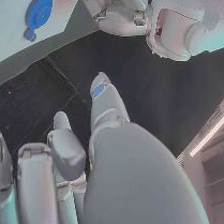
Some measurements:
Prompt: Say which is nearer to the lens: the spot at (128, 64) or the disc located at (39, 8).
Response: disc located at (39, 8)

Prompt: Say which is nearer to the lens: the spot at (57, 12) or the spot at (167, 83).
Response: spot at (57, 12)

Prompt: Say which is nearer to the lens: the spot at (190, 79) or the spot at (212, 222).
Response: spot at (190, 79)

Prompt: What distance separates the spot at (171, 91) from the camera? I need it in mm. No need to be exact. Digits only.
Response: 1107

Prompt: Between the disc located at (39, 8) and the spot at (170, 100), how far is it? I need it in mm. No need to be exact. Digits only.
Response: 1088

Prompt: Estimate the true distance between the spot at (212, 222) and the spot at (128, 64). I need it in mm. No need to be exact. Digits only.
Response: 2884

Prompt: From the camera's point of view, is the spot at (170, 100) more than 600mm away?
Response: yes

